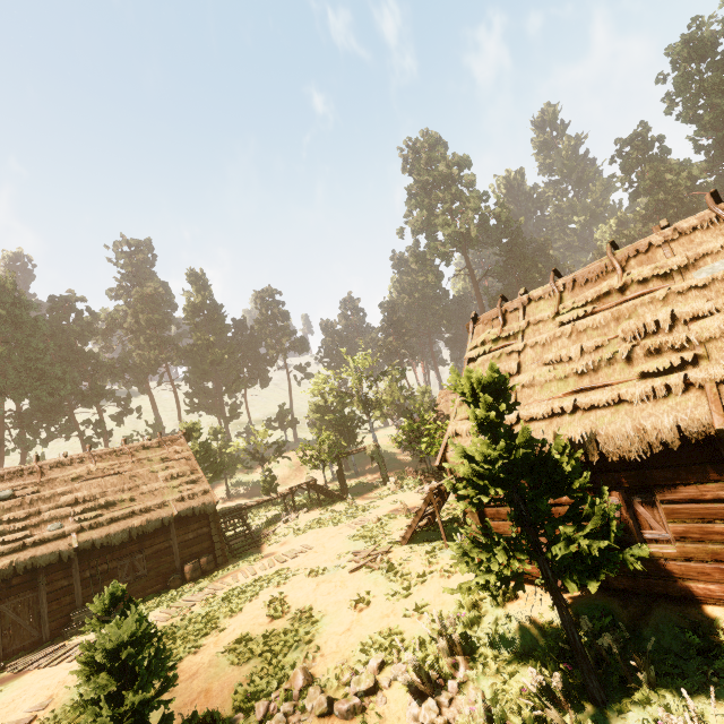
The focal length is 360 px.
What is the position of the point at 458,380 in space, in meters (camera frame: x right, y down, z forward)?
(2.06, 0.40, 7.73)

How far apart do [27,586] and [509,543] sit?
19707 mm

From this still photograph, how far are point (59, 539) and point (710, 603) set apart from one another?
22.5 metres

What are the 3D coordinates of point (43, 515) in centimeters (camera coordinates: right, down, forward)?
(-1494, 719, 1698)

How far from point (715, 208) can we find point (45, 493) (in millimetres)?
27695

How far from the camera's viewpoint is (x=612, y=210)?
79375 millimetres

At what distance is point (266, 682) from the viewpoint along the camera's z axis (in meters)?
9.19

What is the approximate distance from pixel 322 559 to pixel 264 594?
3054 millimetres

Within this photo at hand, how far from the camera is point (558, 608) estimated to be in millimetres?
6219

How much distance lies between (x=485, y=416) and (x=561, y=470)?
1.63 m

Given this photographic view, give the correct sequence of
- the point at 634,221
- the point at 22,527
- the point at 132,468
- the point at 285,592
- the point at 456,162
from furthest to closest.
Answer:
1. the point at 634,221
2. the point at 456,162
3. the point at 132,468
4. the point at 22,527
5. the point at 285,592

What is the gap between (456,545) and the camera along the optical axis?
253 inches

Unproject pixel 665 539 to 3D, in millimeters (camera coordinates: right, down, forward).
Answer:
(6188, 3607, 7375)

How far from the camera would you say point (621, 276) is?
9.84 meters

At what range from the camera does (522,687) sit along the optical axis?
695cm

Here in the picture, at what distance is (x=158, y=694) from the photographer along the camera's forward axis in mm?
6328

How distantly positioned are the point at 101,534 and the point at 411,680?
15.9 meters

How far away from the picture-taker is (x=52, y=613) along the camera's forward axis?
1534 centimetres

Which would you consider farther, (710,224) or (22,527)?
(22,527)

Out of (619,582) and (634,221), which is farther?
(634,221)

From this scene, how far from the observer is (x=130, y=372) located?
51.4 metres

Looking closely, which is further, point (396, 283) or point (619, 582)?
point (396, 283)

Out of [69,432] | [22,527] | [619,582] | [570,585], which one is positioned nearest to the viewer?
[570,585]
